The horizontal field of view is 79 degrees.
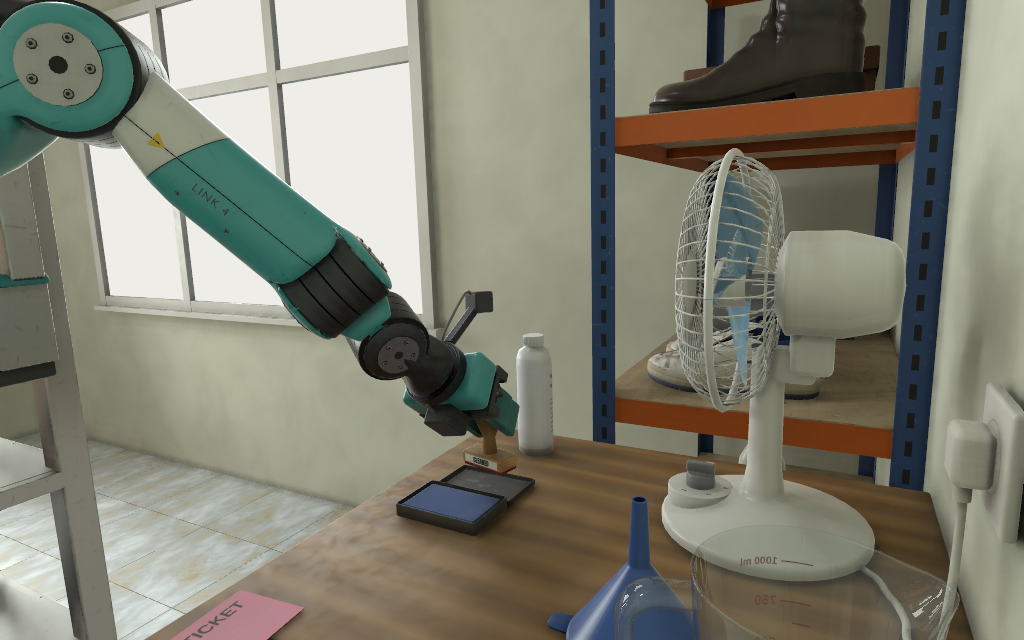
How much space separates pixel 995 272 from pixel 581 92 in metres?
1.581

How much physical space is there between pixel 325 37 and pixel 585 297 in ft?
4.618

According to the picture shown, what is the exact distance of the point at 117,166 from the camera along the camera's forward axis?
306.5 centimetres

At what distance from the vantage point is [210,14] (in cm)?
259.5

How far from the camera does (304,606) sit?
1.817 feet

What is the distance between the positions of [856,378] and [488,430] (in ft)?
2.274

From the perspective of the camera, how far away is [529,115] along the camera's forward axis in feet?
6.588

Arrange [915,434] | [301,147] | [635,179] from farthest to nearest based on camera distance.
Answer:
[301,147] > [635,179] > [915,434]

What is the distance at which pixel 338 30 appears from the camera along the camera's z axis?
230.0 cm

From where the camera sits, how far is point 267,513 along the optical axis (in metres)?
2.651

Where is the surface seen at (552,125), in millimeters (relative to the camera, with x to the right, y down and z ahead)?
(130, -623, 1977)

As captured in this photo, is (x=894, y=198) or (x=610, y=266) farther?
(x=894, y=198)

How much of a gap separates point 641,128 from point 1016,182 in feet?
1.660

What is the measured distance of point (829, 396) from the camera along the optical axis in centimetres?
94.2

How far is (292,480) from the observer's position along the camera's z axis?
2.847 m

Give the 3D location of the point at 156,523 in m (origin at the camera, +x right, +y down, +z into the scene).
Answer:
(-1.493, 0.855, 2.592)

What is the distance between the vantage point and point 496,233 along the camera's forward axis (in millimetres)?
2136

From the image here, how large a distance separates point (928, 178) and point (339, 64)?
6.822ft

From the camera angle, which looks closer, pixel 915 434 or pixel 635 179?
pixel 915 434

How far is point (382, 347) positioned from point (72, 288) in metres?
3.740

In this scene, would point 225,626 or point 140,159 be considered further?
point 225,626

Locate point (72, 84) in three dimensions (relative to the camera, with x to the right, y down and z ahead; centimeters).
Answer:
(-30.6, -16.4, 43.0)

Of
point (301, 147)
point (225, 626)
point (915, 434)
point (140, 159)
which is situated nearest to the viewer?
point (140, 159)
